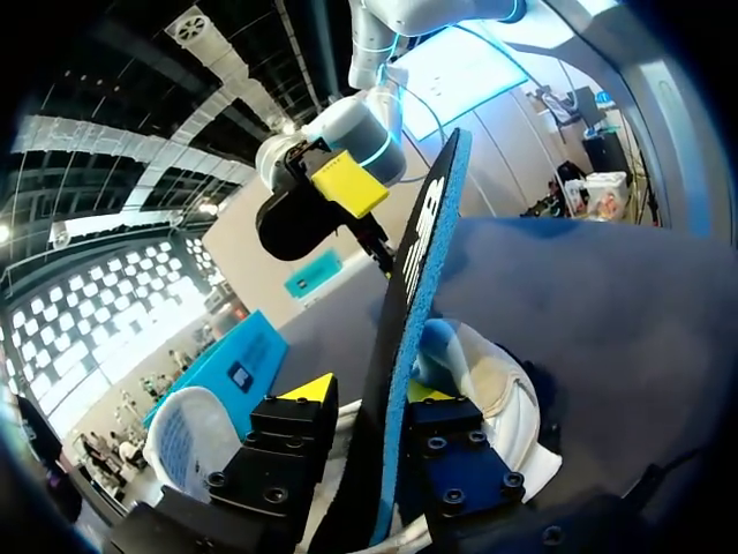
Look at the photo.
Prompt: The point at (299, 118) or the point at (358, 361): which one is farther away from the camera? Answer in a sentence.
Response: Measured from the camera, the farther of the point at (299, 118) and the point at (358, 361) is the point at (299, 118).

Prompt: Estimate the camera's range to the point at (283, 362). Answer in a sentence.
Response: Along the camera's viewing axis, the point at (283, 362) is 1.8 ft out.

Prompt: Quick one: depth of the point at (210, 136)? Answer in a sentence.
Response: From where the picture was taken, the point at (210, 136) is about 13.2 ft away.

